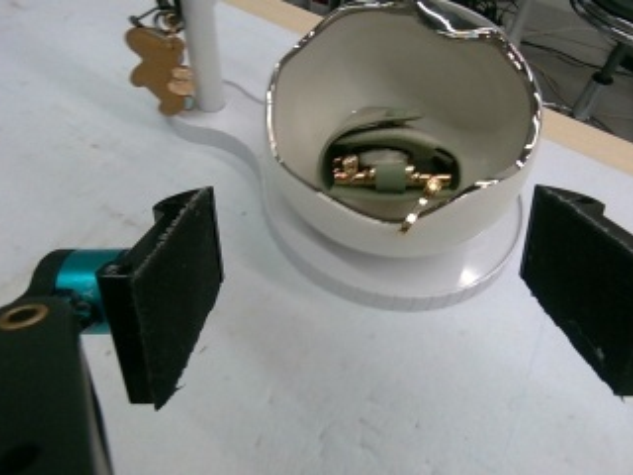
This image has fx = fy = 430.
(1) Does the gap between the lens and pixel <317, 210> exceed 40 centimetres?
Solution: nope
(2) Hey, which is nearer the camera, pixel <175, 375> or pixel <273, 212>?
Solution: pixel <175, 375>
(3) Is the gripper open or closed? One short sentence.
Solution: The gripper is open.
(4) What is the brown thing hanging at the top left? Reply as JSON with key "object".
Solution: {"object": "bear-shaped charm"}
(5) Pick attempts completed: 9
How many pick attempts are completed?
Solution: 9 pick attempts
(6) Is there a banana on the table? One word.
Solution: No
(7) Say which is nearer to the lens: the white bowl seen at <364, 226> or pixel <564, 353>.
Solution: the white bowl seen at <364, 226>
(8) Quick check: how far is pixel <175, 50> from the white bowl seen at <364, 226>? No need to be exact. Write numbers in words.
Solution: seventeen centimetres
